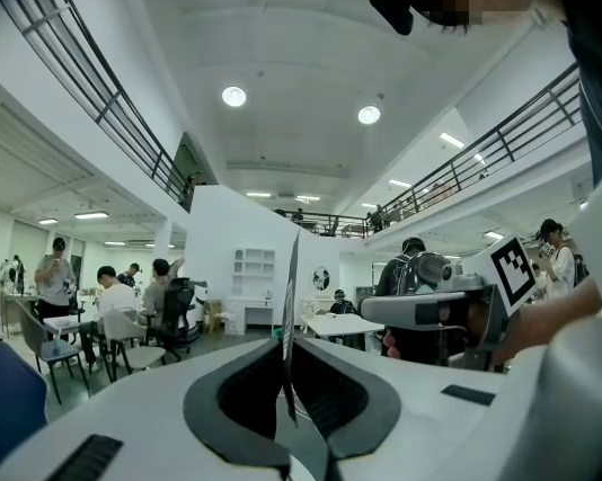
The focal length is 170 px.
how much further back is pixel (254, 153) compared to pixel (219, 292)

3.10 m.

From where this photo was taken, how far away is pixel (356, 157)?

7.28 m.

What is the depth value of pixel (361, 264)?

7.69 m.

Quick one: depth of pixel (339, 149)?

6.90 m.

Is it the case that pixel (361, 114) lies farther from the camera than pixel (178, 252)?

No.

